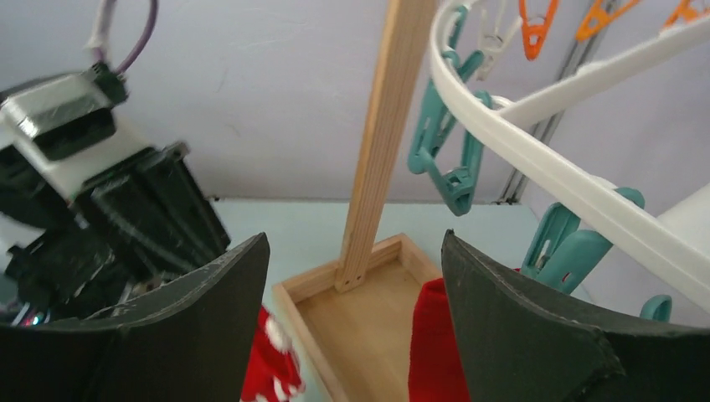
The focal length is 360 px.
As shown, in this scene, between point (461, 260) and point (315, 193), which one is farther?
point (315, 193)

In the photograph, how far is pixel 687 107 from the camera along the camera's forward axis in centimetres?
46.6

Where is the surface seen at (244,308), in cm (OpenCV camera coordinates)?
(-3.6, 3.5, 11.6)

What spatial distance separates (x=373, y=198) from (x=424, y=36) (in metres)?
0.195

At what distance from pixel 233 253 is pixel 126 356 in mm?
61

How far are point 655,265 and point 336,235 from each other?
573mm

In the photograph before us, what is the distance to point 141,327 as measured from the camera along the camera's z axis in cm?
6.2

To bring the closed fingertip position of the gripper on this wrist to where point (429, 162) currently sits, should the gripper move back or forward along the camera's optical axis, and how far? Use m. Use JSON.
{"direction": "forward", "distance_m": 0.050}

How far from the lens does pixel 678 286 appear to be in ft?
0.329

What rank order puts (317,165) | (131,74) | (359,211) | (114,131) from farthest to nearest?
(317,165), (131,74), (359,211), (114,131)

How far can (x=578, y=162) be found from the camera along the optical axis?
2.124ft

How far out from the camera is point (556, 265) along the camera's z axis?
0.439 ft

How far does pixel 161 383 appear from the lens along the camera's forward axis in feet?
0.220

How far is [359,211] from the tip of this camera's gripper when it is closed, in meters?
0.307

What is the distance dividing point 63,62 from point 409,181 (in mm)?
652

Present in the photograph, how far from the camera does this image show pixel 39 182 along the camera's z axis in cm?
29.7

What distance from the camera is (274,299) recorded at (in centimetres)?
53.7

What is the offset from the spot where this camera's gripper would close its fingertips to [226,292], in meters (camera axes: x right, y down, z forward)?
(-0.035, 0.009, -0.050)

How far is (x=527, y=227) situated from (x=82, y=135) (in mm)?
736

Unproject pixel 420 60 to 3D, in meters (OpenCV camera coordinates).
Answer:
(0.061, -0.138, 0.353)

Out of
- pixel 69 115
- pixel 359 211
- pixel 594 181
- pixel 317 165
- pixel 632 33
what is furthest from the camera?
pixel 317 165

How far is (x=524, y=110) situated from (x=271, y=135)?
1.968 feet

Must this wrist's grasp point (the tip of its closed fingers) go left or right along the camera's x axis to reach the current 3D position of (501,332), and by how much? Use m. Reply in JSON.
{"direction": "right", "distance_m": 0.037}

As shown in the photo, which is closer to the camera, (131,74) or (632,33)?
(632,33)

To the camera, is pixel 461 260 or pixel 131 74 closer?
pixel 461 260

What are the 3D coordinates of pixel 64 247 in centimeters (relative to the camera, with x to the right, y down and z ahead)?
(-33.8, 5.3, 41.1)

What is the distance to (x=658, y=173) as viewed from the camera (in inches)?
19.77
